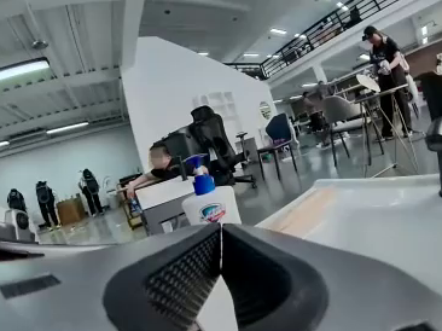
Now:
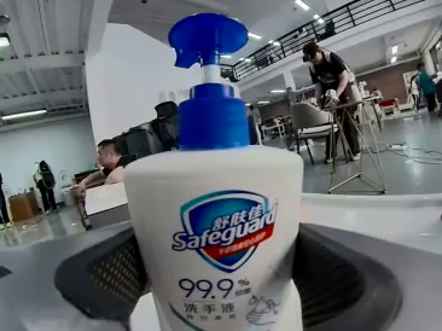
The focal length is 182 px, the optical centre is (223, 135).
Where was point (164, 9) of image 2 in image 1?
[188, 16]
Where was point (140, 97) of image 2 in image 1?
[176, 102]
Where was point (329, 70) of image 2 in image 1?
moved
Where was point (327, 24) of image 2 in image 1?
[352, 12]
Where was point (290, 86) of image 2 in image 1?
[321, 79]
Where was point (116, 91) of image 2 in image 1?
[152, 100]
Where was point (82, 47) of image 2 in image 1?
[117, 62]
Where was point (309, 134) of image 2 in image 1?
[343, 127]
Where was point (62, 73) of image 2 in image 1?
[100, 87]
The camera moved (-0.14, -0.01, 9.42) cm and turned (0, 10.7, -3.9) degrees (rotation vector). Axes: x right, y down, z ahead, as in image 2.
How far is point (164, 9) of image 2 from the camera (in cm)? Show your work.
Match in image 1: (188, 16)
Lens distortion: too large to triangulate
Estimated depth ≈ 585.7 cm
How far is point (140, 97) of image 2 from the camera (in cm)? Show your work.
Match in image 1: (176, 102)
Lens distortion: too large to triangulate
Estimated depth ≈ 325.8 cm
